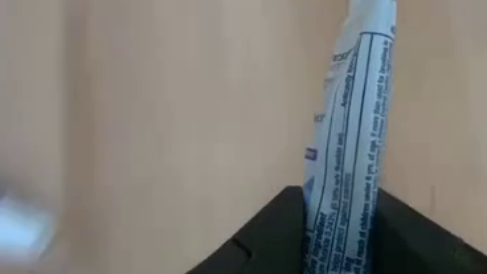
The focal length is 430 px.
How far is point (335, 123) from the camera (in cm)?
9.8
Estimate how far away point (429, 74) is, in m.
0.19
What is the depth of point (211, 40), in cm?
19.4
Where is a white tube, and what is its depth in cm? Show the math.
Pixel: (343, 154)
Edges: (306, 155), (380, 161)
Apparent size = sqrt((380 - 306)^2 + (161 - 155)^2) = 74 px
Actual size: about 1.7 cm
Depth = focal length * actual size / apparent size = 430 * 1.7 / 74 = 9.9 cm
